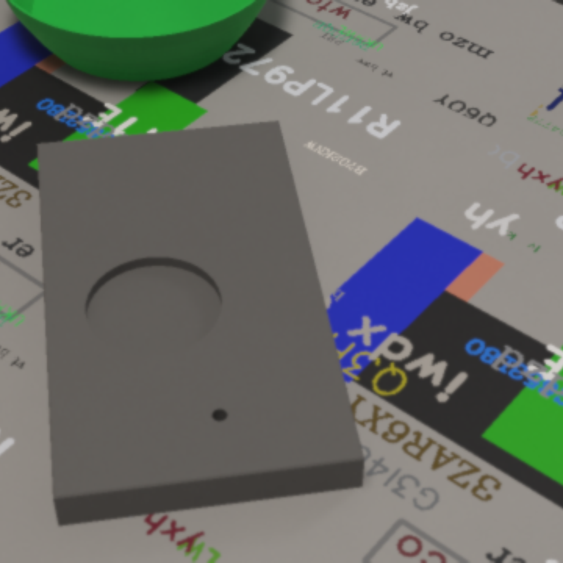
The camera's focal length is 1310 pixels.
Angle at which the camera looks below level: 45 degrees
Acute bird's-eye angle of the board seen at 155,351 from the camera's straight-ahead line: 9 degrees
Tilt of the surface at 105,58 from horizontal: 62 degrees
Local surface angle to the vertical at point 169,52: 25 degrees
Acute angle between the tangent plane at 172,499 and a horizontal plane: 90 degrees
